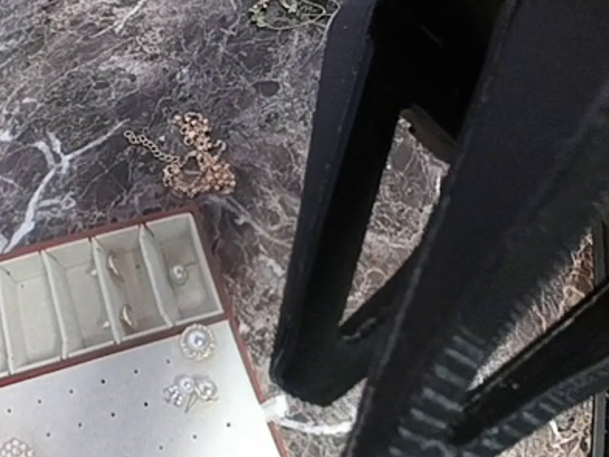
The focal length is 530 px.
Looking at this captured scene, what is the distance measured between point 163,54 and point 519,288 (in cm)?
33.1

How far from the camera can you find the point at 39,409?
190mm

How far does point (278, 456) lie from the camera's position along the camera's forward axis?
197 millimetres

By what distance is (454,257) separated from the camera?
0.201 feet

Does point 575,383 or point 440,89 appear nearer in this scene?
point 575,383

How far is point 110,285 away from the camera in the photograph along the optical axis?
0.229 m

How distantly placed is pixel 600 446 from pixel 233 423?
202 millimetres

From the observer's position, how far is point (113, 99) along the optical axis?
0.312 m

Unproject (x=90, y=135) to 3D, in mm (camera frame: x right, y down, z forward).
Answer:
(-126, -56, 294)

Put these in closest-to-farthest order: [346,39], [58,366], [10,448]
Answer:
[346,39] < [10,448] < [58,366]

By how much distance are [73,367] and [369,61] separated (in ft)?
0.578

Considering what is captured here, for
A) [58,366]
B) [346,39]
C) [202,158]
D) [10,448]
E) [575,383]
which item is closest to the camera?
[575,383]

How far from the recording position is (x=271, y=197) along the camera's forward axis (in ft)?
0.963

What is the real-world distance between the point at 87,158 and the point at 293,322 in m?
0.229

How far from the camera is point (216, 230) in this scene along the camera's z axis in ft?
0.907

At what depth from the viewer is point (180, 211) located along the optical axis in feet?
0.825

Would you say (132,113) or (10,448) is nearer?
(10,448)

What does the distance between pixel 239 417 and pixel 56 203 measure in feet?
0.504

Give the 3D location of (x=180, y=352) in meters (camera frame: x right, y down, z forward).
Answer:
(-0.052, 0.051, 0.214)

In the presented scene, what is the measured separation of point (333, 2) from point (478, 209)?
15.54 inches

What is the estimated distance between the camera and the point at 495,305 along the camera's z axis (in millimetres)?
59

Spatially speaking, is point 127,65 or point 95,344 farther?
point 127,65

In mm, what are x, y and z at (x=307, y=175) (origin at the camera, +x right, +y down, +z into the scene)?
(1, -10, 101)
